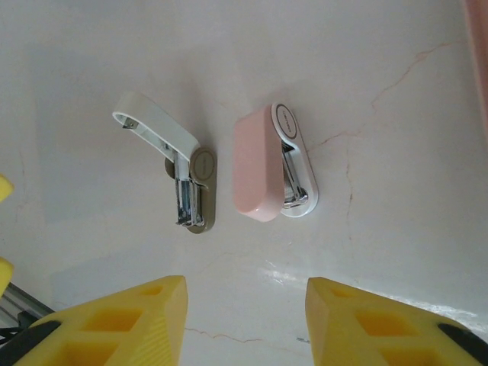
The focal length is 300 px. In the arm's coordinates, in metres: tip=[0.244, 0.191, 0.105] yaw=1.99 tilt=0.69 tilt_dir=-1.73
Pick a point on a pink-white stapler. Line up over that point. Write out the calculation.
Pink-white stapler: pixel (273, 178)
Going straight down, the gripper lands at: (340, 227)
Gap right in the image ~ -0.022 m
Gap up in the image ~ 0.029 m
Image right, in the arm's axes = (cos(yaw), sin(yaw)) = (cos(1.99), sin(1.99)) = (-0.407, 0.913)
Image up, in the arm's axes = (-sin(yaw), cos(yaw)) = (-0.913, -0.407)
Move = gap right * image right + gap up * image up = -0.022 * (-0.407, 0.913) + 0.029 * (-0.913, -0.407) = (-0.018, -0.032) m
New position = tip + move = (0.244, 0.191) + (-0.018, -0.032) = (0.226, 0.159) m
Length of the move = sqrt((-0.018)**2 + (-0.032)**2) = 0.037 m
Lined up before the move (within 0.02 m)? 0.037 >= 0.02, so no
